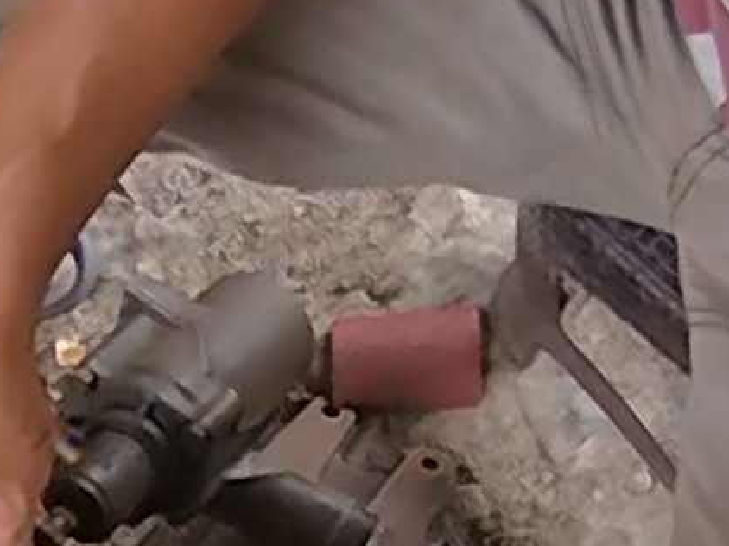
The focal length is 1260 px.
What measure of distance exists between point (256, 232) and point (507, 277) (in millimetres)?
179

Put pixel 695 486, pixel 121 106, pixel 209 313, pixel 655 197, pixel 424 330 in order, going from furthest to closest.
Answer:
pixel 424 330 > pixel 209 313 > pixel 655 197 > pixel 695 486 > pixel 121 106

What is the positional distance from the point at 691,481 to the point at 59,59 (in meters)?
0.270

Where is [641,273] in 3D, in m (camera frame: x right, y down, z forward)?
(0.128, 0.000, 0.575)

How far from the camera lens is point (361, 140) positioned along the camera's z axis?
52.4 centimetres

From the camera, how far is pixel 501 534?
796 millimetres

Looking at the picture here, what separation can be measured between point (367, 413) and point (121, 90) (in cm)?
45.0

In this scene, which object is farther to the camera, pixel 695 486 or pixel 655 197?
pixel 655 197

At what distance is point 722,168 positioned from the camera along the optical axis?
0.454m

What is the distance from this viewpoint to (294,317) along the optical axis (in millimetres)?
806

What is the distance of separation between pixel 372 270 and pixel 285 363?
0.121 m

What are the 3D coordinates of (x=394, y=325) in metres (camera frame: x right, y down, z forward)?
(0.020, 0.036, 0.847)

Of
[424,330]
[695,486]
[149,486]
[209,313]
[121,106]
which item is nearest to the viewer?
[121,106]

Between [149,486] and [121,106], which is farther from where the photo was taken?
[149,486]

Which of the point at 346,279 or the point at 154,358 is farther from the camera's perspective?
the point at 346,279

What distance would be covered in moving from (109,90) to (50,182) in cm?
3.5

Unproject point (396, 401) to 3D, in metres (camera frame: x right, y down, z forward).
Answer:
(0.021, 0.085, 0.829)

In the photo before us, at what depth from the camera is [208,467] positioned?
28.16 inches

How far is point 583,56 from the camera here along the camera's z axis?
0.486 m

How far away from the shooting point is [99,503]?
2.171ft

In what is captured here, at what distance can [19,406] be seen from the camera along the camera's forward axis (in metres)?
0.426

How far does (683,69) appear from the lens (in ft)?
1.508

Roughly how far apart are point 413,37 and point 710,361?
0.561 ft
